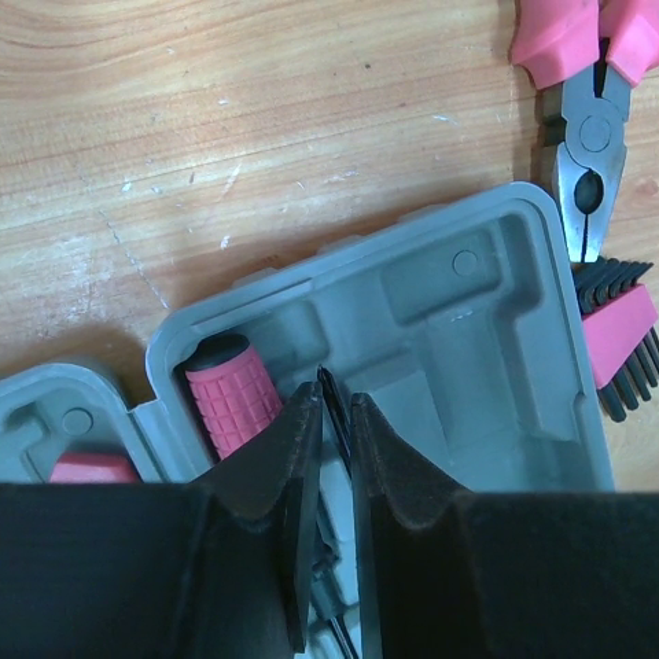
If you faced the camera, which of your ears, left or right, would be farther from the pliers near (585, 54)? right
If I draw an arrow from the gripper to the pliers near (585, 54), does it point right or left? right
